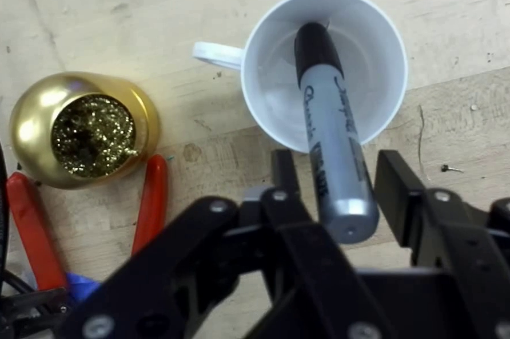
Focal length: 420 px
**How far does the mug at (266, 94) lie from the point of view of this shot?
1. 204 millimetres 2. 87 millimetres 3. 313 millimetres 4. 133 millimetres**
1.

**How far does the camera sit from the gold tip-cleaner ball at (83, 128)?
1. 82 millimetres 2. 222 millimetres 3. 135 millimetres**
2.

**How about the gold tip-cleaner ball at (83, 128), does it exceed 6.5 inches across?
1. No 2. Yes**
1.

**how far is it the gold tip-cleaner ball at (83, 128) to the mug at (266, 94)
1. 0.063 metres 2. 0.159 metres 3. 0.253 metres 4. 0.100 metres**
4.

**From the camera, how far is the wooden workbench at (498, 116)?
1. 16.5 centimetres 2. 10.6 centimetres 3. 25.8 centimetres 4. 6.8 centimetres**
3.

